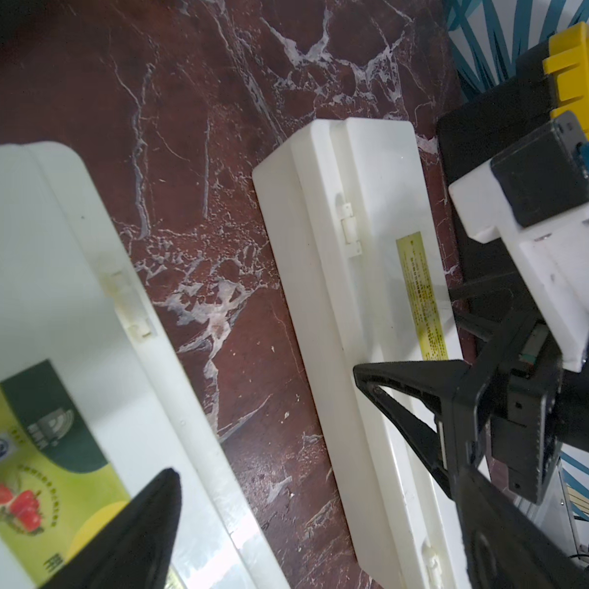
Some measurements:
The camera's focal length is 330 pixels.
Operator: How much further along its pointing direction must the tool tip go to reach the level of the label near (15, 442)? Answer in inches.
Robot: roughly 0.3 inches
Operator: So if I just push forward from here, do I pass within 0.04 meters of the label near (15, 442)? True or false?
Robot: false
